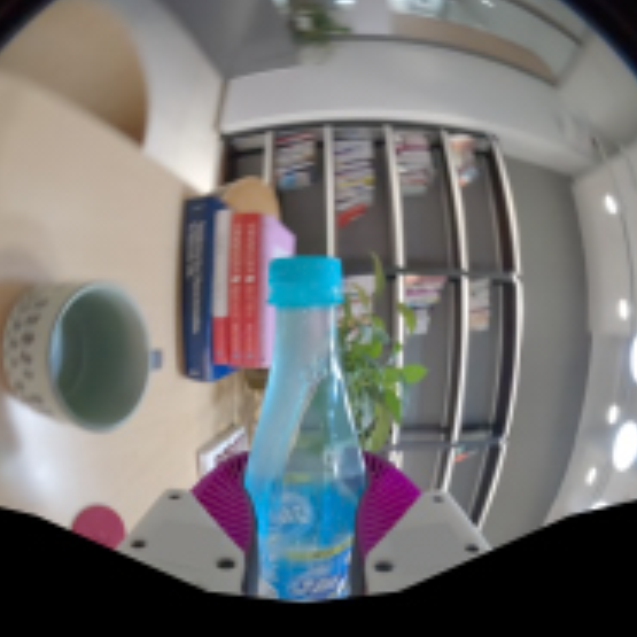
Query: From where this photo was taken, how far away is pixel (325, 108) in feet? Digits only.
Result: 5.5
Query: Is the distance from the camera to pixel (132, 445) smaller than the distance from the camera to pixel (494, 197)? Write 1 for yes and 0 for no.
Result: 1
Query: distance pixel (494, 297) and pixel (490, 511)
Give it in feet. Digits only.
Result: 6.2
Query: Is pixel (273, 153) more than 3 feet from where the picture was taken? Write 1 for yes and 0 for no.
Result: 1
